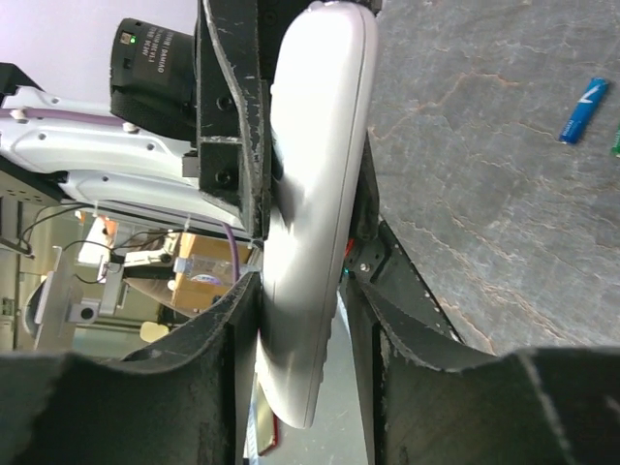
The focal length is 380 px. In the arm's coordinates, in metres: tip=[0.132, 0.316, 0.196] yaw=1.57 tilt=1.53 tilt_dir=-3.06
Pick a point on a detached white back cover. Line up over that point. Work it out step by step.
Detached white back cover: at (322, 89)
Going straight down, the gripper lands at: (590, 341)
Offset right in the image ≈ 0.076 m, after correcting for the viewing angle (in raw pixels, the point is left of the landing spot)
Offset up in the image ≈ 0.004 m
Image right, in the arm's axes = (cos(yaw), sin(yaw)) = (cos(1.57), sin(1.57)) = (0.001, 1.000)
Image up, in the arm's axes = (-sin(yaw), cos(yaw)) = (-1.000, 0.001)
Move = offset right × image right + offset up × image up = 0.076 × (0.001, 1.000) + 0.004 × (-1.000, 0.001) = (-0.004, 0.076) m
New position = tip + move = (0.132, 0.316) + (-0.004, 0.076) = (0.128, 0.392) m
Length of the move = √((-0.004)² + 0.076²) = 0.076 m
Lined up before the move (within 0.02 m)? 0.076 ≥ 0.02, so no
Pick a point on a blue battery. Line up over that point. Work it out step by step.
Blue battery: at (591, 99)
Going straight down, the gripper lands at: (590, 341)
Offset right in the image ≈ 0.067 m
Offset up in the image ≈ 0.138 m
Image right, in the arm's axes = (cos(yaw), sin(yaw)) = (cos(1.57), sin(1.57)) = (0.001, 1.000)
Image up, in the arm's axes = (-sin(yaw), cos(yaw)) = (-1.000, 0.001)
Move = offset right × image right + offset up × image up = 0.067 × (0.001, 1.000) + 0.138 × (-1.000, 0.001) = (-0.138, 0.067) m
New position = tip + move = (0.132, 0.316) + (-0.138, 0.067) = (-0.006, 0.383) m
Length of the move = √((-0.138)² + 0.067²) = 0.153 m
Lined up before the move (within 0.02 m)? 0.153 ≥ 0.02, so no
